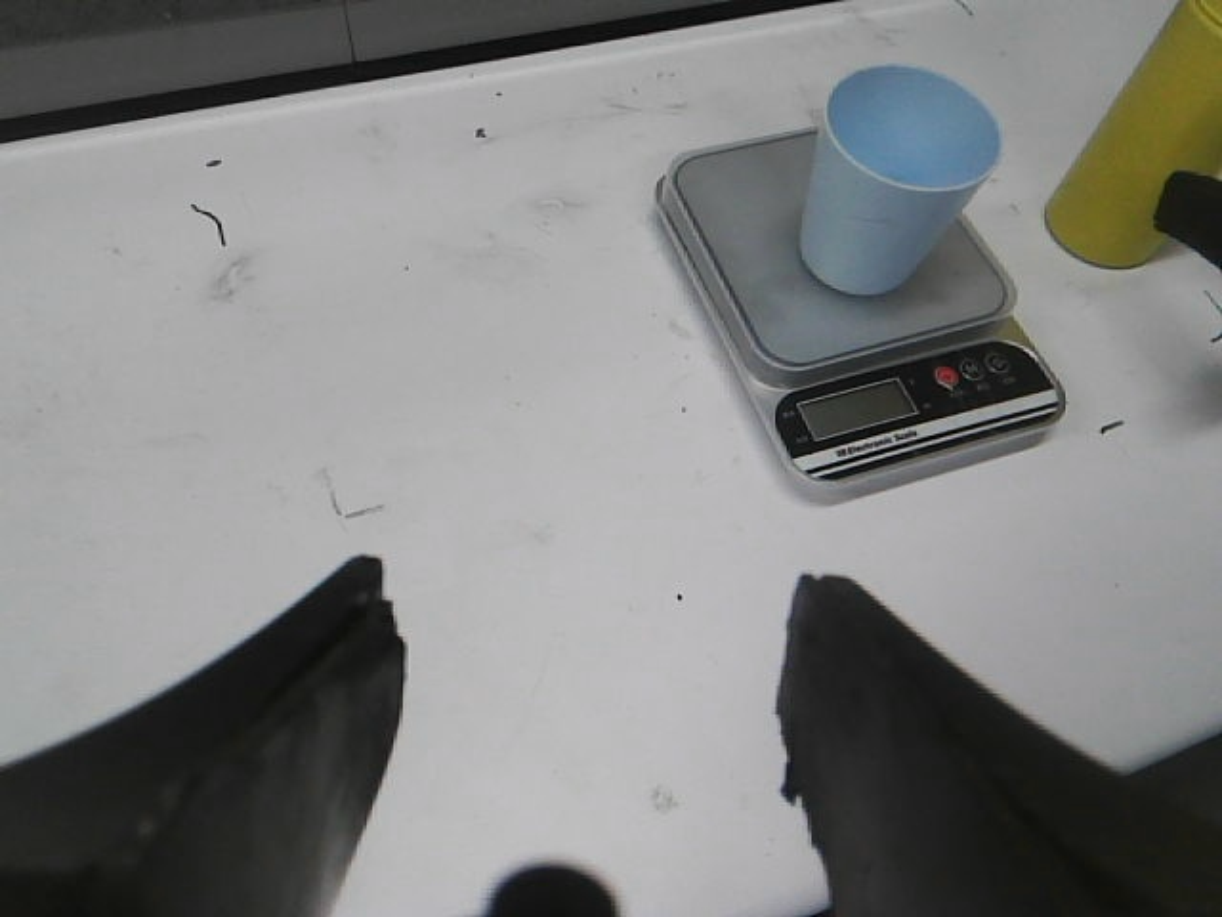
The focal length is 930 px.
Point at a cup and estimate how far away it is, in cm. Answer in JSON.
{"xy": [905, 142], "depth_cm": 43.5}
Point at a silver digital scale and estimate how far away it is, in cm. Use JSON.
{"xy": [919, 381], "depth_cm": 44.7}
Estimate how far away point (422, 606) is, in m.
0.391
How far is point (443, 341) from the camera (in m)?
0.464
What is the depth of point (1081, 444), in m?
0.461
